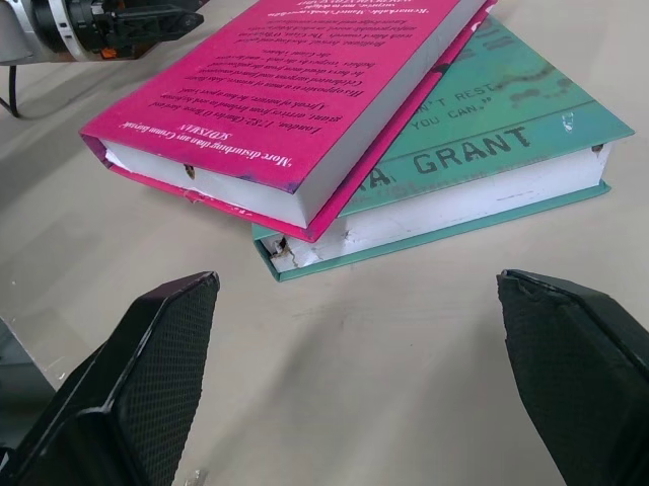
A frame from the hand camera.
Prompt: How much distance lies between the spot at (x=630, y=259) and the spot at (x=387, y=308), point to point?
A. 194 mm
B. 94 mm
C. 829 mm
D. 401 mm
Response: B

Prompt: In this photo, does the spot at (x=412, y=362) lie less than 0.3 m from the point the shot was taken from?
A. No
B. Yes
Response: B

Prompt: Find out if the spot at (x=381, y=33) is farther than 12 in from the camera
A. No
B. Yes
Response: A

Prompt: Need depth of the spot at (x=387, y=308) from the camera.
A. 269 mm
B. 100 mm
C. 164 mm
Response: C

